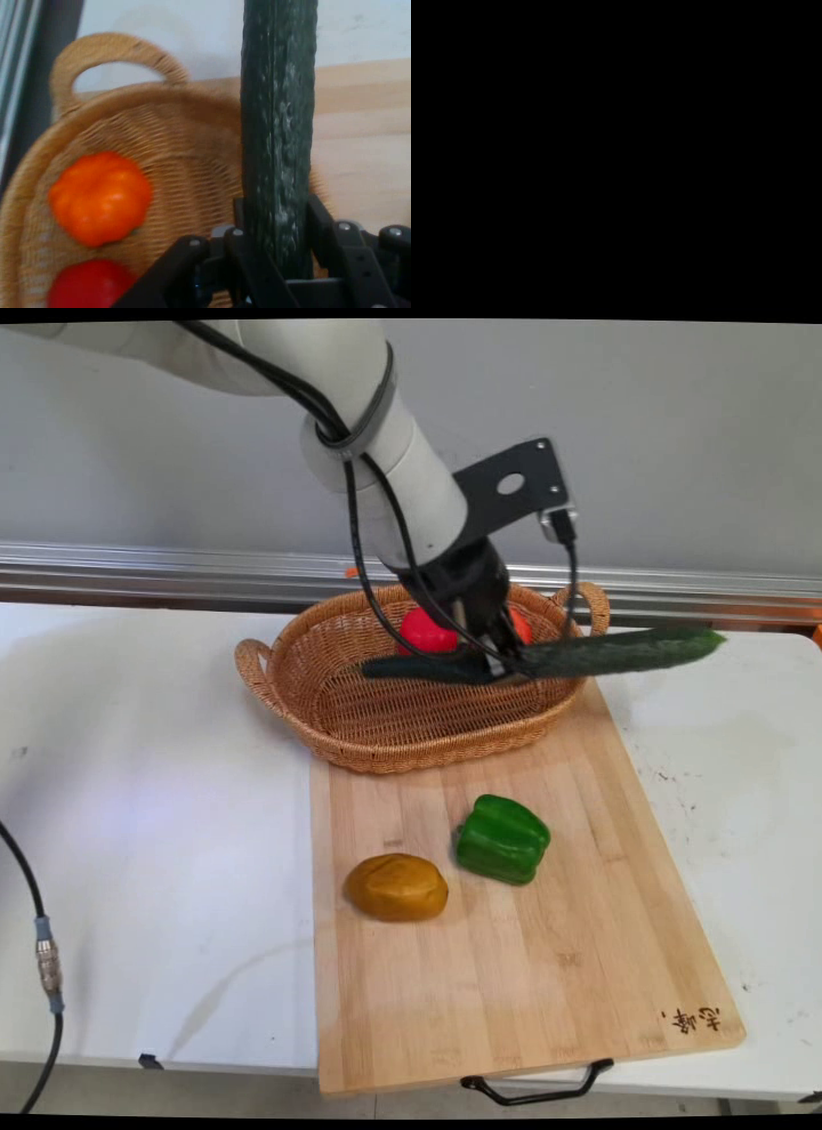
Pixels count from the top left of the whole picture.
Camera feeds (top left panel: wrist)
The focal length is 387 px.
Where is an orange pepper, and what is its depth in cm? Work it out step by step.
Location: (100, 195)
Edge pixels: (64, 228), (139, 168)
Size in the image = √((139 - 64)² + (228 - 168)²) = 96 px
Real size ≈ 7.3 cm
Depth = focal length · real size / size in the image = 387 · 7.3 / 96 = 29.4 cm
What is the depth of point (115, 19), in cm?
40.0
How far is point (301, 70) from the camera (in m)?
0.158
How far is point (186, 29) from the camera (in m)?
0.380
